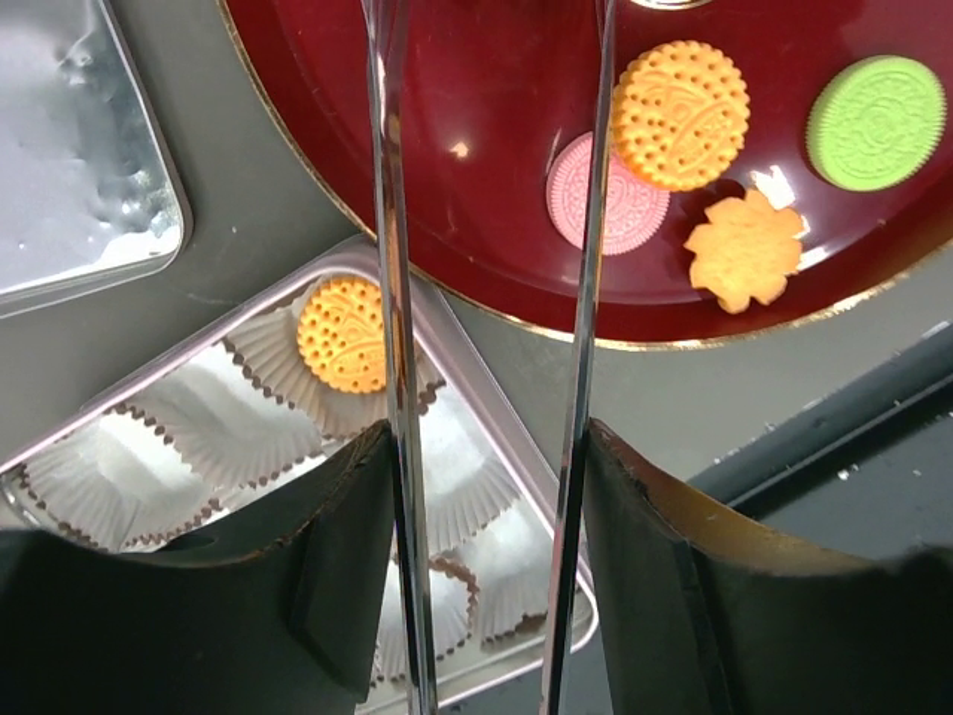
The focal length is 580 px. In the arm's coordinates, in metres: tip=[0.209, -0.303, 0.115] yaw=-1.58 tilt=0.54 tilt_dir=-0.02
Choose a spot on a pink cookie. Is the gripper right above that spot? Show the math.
Pink cookie: at (633, 201)
Spot straight below the gripper: (489, 324)
Error right in the image ~ 0.054 m
Error up in the image ~ 0.050 m
Image right, in the arm's axes = (cos(yaw), sin(yaw)) = (cos(-1.58), sin(-1.58)) = (-0.009, -1.000)
Image up, in the arm's axes = (-sin(yaw), cos(yaw)) = (1.000, -0.009)
Move = error right * image right + error up * image up = 0.054 * (-0.009, -1.000) + 0.050 * (1.000, -0.009) = (0.050, -0.054) m
Goal = tip + move = (0.209, -0.303) + (0.050, -0.054) = (0.259, -0.357) m
Distance to move = sqrt(0.050**2 + (-0.054)**2) = 0.074 m
Lined up (within 0.02 m)? 0.074 >= 0.02, so no
